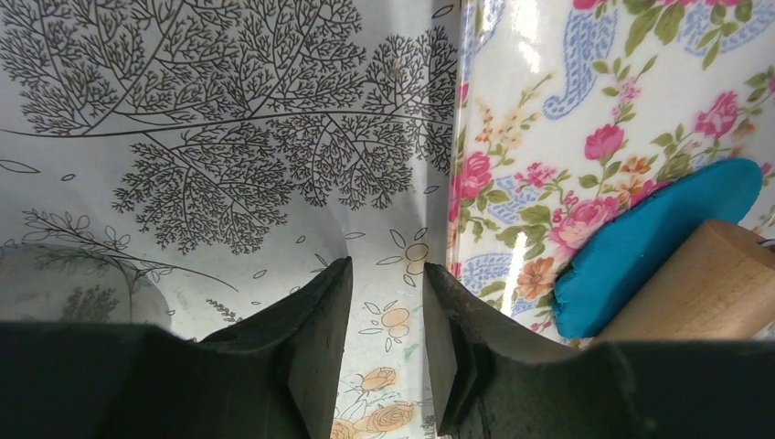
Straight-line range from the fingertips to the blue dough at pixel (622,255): 0.112 metres.
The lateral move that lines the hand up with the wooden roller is 0.130 metres right.
